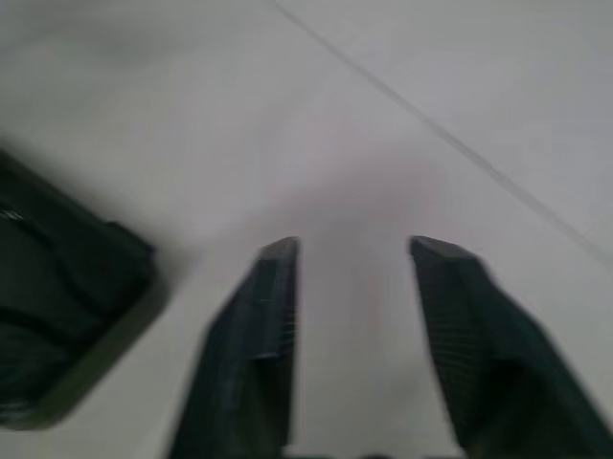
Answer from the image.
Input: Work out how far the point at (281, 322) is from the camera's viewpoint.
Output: I'd say 2.6 inches.
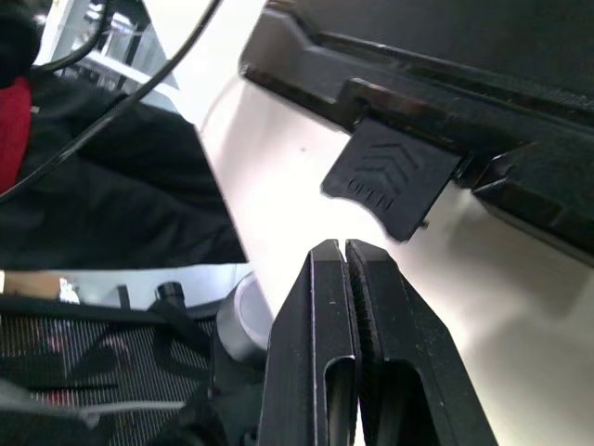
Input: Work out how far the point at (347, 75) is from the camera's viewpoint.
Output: I'd say 4.4 inches.
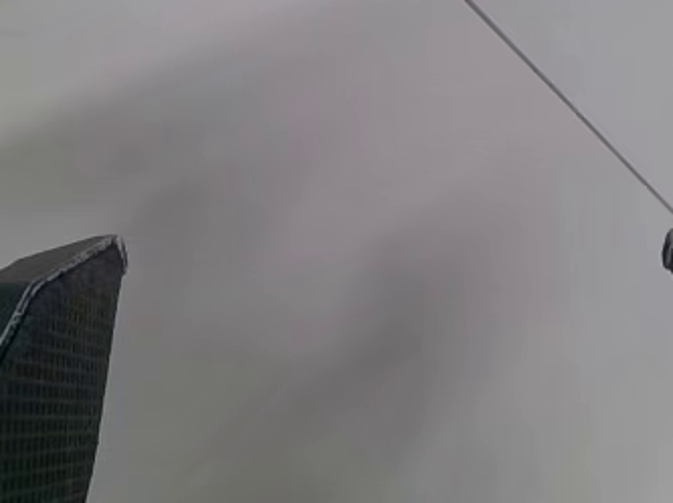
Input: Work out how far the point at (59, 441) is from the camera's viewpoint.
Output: I'd say 3.0 inches.
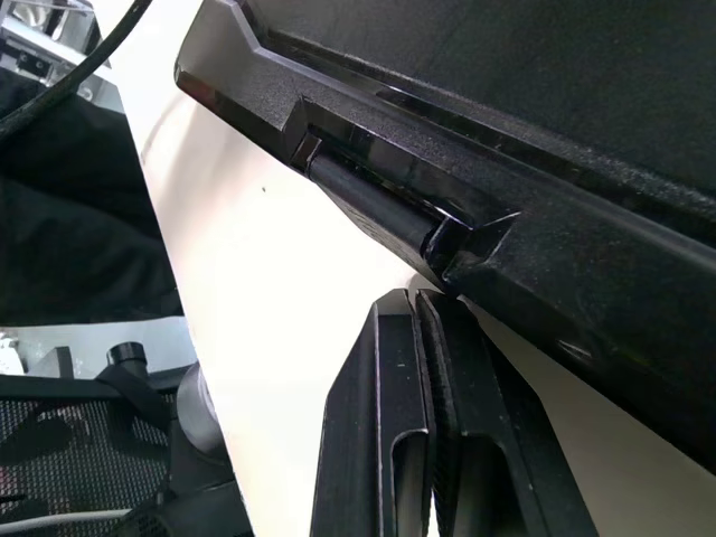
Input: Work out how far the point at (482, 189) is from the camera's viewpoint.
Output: I'd say 2.5 inches.
